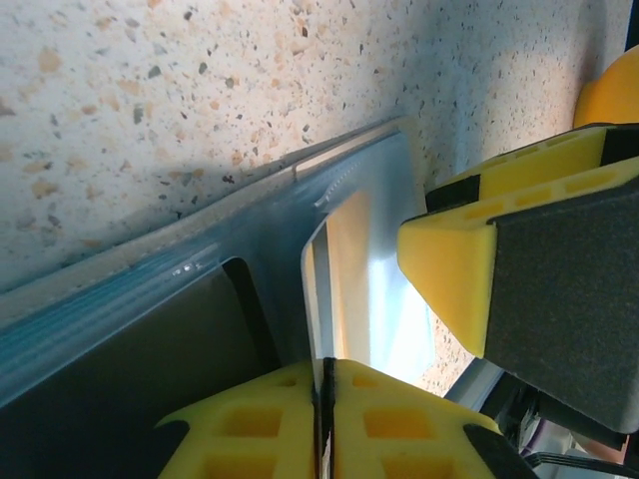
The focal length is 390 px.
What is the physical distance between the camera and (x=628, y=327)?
7.8cm

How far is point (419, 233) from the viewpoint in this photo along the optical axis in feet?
0.351

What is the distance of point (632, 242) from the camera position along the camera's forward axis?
0.239ft

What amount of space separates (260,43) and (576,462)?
35.9 cm

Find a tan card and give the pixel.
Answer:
(312,289)

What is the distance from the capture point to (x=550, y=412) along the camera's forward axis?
29.2 cm

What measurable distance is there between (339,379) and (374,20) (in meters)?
0.097

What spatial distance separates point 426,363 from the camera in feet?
0.575

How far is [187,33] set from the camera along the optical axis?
0.238ft

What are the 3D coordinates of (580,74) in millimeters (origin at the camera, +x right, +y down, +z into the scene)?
(196, -124, 289)

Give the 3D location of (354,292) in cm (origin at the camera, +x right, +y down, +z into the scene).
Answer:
(1.1, 1.7, 12.0)

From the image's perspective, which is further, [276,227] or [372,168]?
[372,168]

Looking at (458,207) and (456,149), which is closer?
(458,207)

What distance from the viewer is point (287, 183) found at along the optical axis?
3.80 inches

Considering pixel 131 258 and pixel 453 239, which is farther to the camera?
pixel 453 239

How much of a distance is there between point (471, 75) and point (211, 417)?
0.522 feet

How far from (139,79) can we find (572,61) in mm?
303

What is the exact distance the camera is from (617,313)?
3.09 inches
